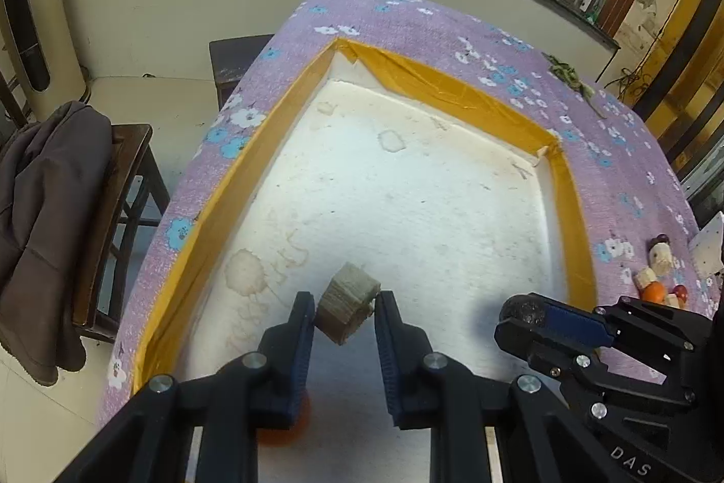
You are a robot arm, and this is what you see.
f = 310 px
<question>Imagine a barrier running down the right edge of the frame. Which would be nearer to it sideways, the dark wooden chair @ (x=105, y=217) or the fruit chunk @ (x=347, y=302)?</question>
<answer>the fruit chunk</answer>
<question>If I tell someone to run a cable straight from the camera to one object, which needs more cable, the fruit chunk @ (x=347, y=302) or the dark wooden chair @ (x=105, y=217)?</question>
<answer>the dark wooden chair</answer>
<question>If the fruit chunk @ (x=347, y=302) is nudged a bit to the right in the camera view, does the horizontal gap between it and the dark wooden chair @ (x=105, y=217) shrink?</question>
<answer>no</answer>
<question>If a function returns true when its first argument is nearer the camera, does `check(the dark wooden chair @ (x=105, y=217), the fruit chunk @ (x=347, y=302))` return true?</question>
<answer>no</answer>
